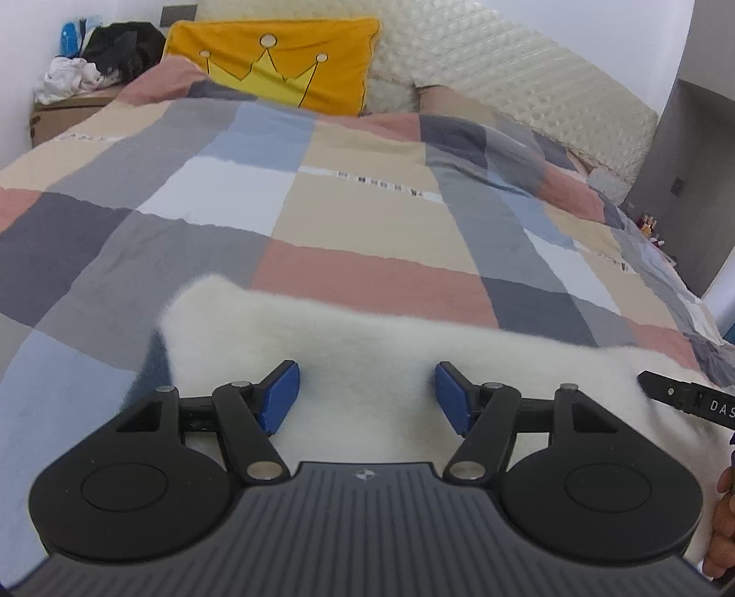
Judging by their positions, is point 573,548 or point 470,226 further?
point 470,226

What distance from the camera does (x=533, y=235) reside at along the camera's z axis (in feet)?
1.963

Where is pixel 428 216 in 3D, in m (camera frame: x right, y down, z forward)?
(0.088, -0.107, 0.501)

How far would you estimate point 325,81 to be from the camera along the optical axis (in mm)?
818

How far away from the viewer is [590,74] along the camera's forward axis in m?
0.901

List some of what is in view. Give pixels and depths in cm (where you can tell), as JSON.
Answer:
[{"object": "white fleece garment", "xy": [368, 349]}, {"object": "checked bedspread", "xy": [359, 216], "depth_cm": 44.5}]

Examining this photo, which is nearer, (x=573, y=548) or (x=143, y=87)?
(x=573, y=548)

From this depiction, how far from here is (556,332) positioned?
36.1 cm

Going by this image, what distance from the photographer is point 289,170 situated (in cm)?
50.8

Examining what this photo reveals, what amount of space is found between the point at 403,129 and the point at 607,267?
0.580 metres

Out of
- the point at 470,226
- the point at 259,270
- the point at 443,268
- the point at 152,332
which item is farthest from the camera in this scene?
the point at 470,226

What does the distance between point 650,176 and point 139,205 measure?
1807 mm

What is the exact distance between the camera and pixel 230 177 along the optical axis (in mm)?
440

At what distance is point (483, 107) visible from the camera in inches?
37.76

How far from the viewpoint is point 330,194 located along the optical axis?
47.1 cm

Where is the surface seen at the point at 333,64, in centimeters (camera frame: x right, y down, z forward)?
(-9.8, -62.7, 81.4)

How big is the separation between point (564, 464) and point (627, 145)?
156.1 cm

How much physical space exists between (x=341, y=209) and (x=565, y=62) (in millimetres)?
1113
